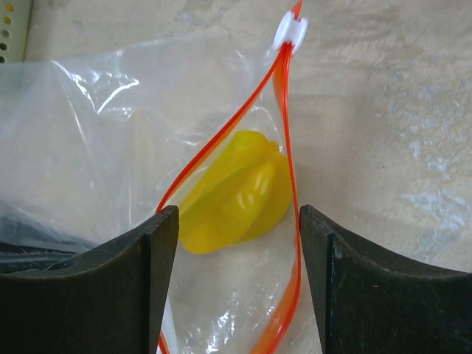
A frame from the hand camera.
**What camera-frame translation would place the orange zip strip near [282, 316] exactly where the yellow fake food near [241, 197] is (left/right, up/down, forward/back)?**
Left by 27 mm, up by 80 mm, back by 25 mm

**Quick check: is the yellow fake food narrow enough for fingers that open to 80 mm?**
Yes

